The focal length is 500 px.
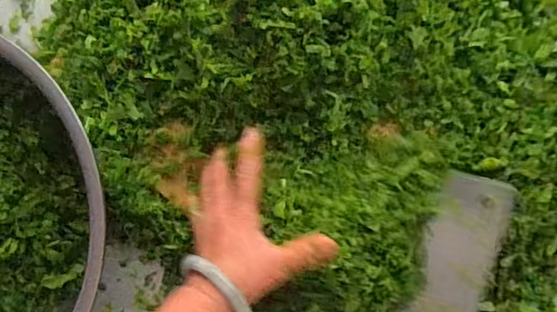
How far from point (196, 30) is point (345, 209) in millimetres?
210

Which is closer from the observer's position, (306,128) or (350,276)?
(350,276)

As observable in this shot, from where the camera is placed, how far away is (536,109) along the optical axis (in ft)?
1.661

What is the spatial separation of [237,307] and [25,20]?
1.321 feet

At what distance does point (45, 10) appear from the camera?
0.527 meters

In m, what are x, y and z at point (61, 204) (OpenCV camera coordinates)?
(-0.220, 0.049, 0.468)

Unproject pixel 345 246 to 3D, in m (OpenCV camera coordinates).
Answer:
(0.052, 0.076, 0.428)

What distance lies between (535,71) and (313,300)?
0.938 feet

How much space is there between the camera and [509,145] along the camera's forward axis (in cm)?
49.2

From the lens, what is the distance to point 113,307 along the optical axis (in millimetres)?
515

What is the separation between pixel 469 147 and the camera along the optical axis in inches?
19.21

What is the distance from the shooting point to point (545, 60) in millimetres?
509

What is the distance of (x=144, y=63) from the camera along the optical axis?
0.482 meters

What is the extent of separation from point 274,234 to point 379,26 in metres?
0.207

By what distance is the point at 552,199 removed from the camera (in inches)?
19.91

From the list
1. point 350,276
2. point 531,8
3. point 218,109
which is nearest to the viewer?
point 350,276

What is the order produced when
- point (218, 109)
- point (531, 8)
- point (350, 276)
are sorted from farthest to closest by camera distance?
point (531, 8) > point (218, 109) > point (350, 276)

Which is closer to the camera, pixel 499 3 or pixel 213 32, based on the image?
pixel 213 32

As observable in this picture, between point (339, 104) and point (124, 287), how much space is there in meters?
0.292

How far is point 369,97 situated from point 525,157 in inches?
5.66

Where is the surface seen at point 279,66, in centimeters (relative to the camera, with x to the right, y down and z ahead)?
(-0.2, -7.6, 43.2)

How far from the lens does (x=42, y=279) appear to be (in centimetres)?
47.9
